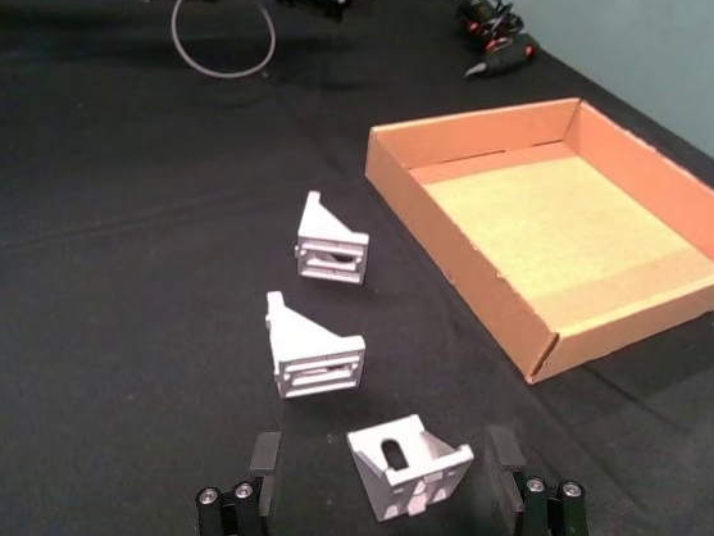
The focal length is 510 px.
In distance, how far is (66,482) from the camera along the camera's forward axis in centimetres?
20.5

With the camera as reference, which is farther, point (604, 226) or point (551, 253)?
point (604, 226)

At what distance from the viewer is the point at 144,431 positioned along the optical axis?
0.737ft

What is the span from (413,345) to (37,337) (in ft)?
0.643

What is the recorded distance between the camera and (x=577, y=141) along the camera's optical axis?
0.438 metres

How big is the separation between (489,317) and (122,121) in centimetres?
32.1

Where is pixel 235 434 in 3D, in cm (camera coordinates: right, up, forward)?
(-5.6, -7.6, 22.9)

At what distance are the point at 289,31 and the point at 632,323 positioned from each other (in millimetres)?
473

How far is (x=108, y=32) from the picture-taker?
1.679ft

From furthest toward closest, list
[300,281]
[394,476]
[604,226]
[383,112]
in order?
[383,112] > [604,226] > [300,281] > [394,476]

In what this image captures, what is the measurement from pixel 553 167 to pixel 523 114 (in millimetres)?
50

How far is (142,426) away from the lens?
8.92 inches

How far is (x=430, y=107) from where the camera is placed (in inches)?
18.85

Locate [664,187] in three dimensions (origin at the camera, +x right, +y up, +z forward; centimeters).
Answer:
(23.0, 6.0, 38.0)

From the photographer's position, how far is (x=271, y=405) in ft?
0.792

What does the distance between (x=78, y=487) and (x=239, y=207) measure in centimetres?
19.5

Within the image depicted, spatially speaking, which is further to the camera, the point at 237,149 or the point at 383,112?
the point at 383,112

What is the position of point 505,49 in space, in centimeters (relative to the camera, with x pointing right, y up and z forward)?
(15.8, 23.3, 53.9)

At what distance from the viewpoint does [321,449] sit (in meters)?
0.229

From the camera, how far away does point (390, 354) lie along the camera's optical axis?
0.272m

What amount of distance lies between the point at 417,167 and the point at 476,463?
0.767ft

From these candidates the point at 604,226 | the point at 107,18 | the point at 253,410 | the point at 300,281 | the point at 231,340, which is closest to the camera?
the point at 253,410

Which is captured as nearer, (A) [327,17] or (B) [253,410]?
(B) [253,410]
